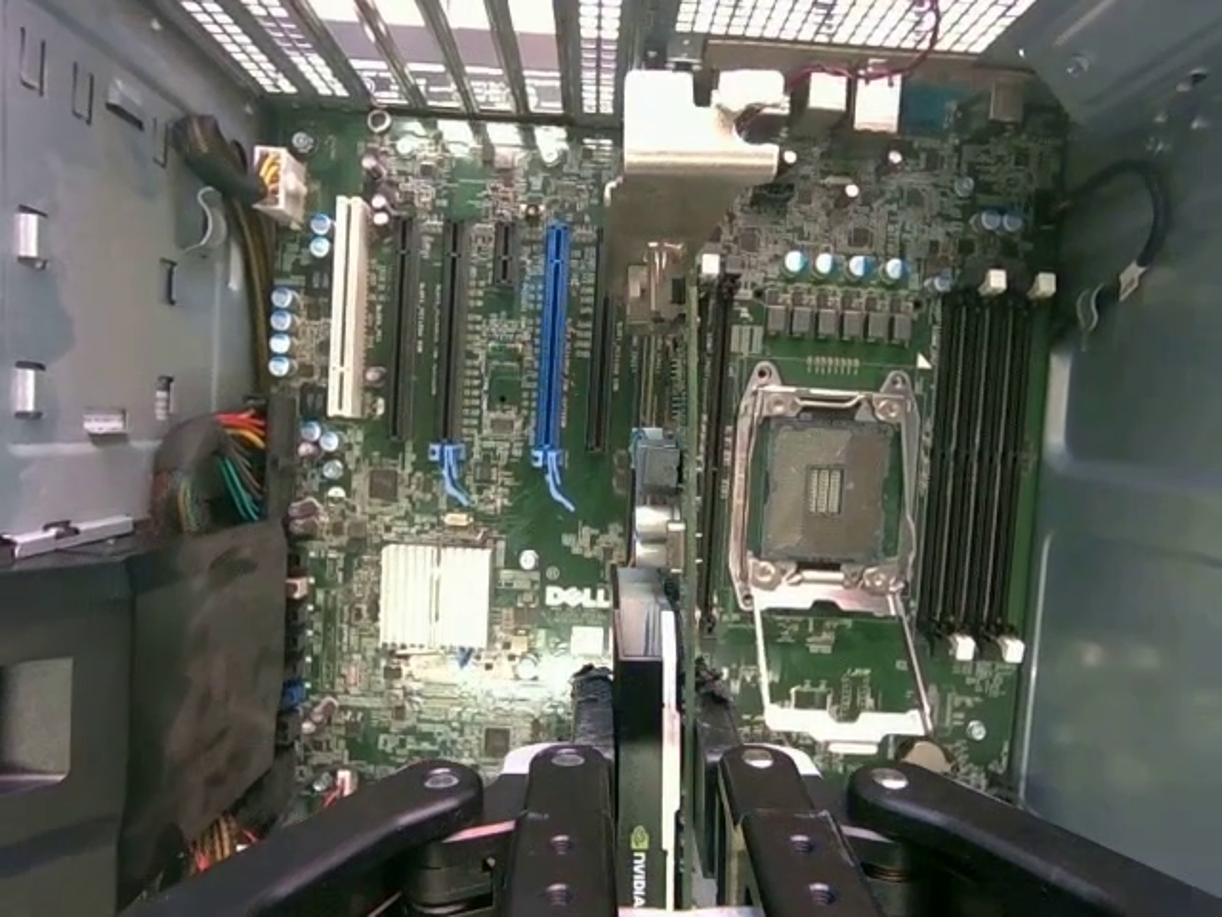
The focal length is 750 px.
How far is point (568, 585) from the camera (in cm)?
31.3
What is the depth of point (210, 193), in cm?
26.2
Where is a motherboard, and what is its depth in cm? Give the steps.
Pixel: (478, 405)
Edges: (302, 432), (1035, 437)
Size in the image = sqrt((1035 - 302)^2 + (437 - 432)^2) = 733 px
Real size: about 30.2 cm
Distance = focal length * real size / size in the image = 750 * 30.2 / 733 = 30.9 cm
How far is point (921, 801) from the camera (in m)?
0.093
